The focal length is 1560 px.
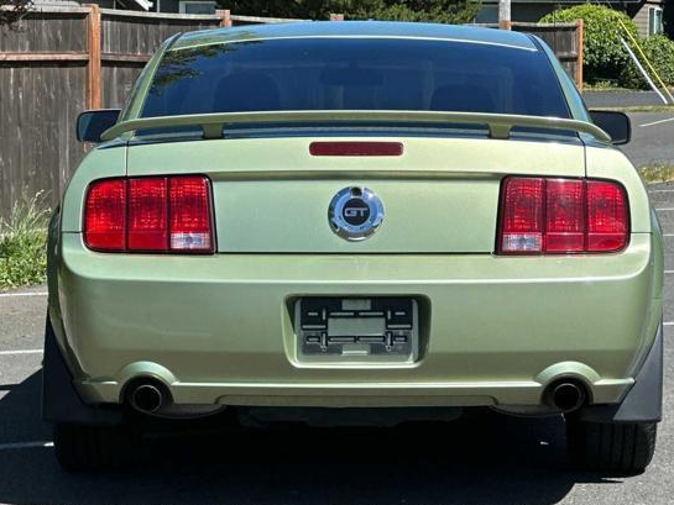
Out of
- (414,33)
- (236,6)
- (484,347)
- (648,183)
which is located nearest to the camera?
(484,347)

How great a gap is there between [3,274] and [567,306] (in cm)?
769

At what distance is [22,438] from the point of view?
257 inches

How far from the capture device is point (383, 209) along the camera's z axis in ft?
16.2

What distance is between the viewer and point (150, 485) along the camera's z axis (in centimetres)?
571

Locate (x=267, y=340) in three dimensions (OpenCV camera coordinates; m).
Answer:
(-0.22, 0.28, 4.90)

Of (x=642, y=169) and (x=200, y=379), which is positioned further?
(x=642, y=169)

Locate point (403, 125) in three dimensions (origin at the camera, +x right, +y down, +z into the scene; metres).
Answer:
(0.22, -0.42, 5.11)

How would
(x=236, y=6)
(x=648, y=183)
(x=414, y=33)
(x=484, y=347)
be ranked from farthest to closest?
(x=236, y=6) → (x=648, y=183) → (x=414, y=33) → (x=484, y=347)

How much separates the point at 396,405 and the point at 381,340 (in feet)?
0.81

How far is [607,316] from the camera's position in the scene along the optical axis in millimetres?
4939

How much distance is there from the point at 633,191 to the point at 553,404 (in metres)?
0.74

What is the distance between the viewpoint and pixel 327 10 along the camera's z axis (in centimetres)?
3216

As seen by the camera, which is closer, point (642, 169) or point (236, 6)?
point (642, 169)

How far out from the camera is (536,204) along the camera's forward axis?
4.97 meters

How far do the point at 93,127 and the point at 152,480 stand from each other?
5.14 feet

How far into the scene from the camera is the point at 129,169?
503 centimetres

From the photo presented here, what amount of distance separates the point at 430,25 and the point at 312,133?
1.82 m

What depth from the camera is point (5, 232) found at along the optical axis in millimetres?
13530

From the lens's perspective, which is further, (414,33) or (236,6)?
(236,6)

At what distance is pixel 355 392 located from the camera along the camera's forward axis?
4992 millimetres

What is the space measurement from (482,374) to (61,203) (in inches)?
59.1

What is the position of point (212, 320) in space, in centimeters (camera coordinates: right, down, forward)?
(-39, 21, 489)
